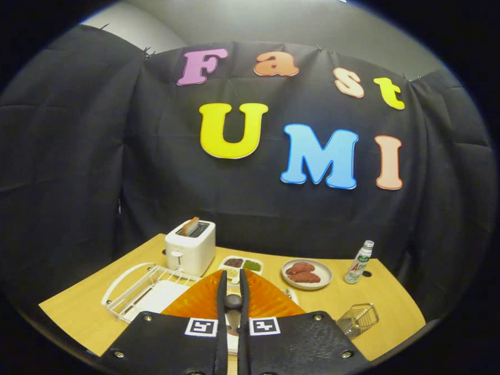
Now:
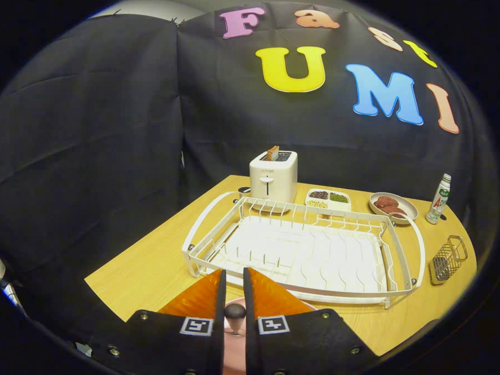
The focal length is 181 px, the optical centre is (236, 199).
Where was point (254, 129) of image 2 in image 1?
[183, 193]
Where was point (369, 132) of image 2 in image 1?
[294, 200]
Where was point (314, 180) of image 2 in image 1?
[235, 245]
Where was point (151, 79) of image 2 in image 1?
[101, 126]
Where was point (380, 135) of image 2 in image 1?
[305, 202]
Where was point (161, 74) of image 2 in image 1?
[111, 121]
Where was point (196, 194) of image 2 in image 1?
[127, 244]
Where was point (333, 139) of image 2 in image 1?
[256, 206]
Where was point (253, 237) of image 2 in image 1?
[158, 303]
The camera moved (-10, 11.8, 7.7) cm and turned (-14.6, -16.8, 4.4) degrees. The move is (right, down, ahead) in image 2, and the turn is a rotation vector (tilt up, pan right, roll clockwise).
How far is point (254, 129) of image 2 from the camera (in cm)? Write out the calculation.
Same point in image 1: (183, 193)
Lens distortion: too large to triangulate
Depth by eye ~ 76.9 cm
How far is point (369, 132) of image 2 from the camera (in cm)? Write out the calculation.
Same point in image 1: (294, 200)
Lens distortion: too large to triangulate
Depth by eye ~ 55.9 cm
